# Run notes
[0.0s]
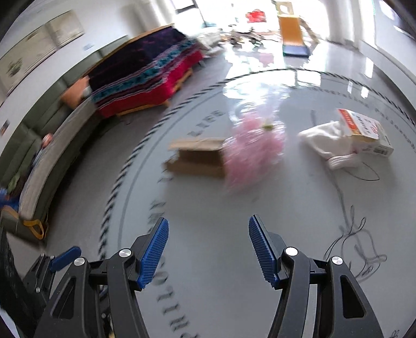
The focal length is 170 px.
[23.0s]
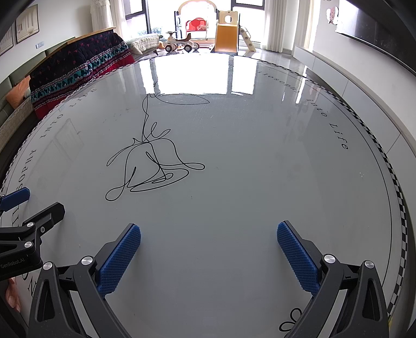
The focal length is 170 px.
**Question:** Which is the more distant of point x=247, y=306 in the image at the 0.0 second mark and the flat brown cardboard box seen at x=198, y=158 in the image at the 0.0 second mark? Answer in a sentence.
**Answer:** It would be the flat brown cardboard box seen at x=198, y=158 in the image at the 0.0 second mark.

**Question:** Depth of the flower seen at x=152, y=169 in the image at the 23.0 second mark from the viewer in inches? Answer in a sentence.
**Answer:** It's 5.5 in away.

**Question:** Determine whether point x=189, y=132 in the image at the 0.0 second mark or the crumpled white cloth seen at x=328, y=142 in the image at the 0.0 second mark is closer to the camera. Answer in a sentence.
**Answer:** The crumpled white cloth seen at x=328, y=142 in the image at the 0.0 second mark sits closer.

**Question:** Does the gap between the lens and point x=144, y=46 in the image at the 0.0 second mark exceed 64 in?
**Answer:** no

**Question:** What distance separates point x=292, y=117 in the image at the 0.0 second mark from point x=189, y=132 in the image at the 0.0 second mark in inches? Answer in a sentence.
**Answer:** My estimate is 7.6 in.

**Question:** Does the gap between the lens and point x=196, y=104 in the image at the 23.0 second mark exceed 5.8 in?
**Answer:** yes

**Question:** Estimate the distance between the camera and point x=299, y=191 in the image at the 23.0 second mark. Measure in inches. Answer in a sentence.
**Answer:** I'd say 4.9 in.

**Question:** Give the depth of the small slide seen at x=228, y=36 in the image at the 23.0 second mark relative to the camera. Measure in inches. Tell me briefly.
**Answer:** Estimated at 72.4 in.

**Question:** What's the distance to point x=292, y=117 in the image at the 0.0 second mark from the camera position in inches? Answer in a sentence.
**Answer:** Point x=292, y=117 in the image at the 0.0 second mark sits about 10.1 in away.

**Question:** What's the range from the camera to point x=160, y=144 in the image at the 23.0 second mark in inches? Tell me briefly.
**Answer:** Maybe 6.3 in.

